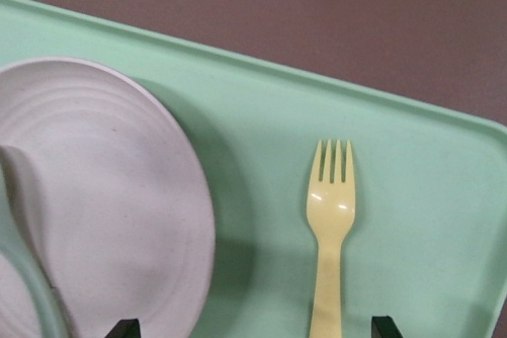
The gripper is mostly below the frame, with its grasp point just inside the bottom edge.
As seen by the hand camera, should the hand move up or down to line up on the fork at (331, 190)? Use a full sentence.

For the jaws to point directly at the fork at (331, 190), the camera frame direction is up.

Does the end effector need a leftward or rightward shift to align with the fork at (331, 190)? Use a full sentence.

The lateral correction needed for the fork at (331, 190) is to the right.

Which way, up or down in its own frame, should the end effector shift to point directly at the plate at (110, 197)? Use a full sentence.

In the gripper frame, pointing straight at the plate at (110, 197) requires the gripper to move up.

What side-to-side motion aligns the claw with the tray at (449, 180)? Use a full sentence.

The left-right offset of the tray at (449, 180) with respect to the end effector is 3.9 inches to the right.

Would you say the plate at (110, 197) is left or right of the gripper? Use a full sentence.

For alignment with the plate at (110, 197), the direction of travel is left.

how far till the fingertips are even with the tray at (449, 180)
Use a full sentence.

For the fingertips to be even with the tray at (449, 180), the arm must advance 1.8 inches.

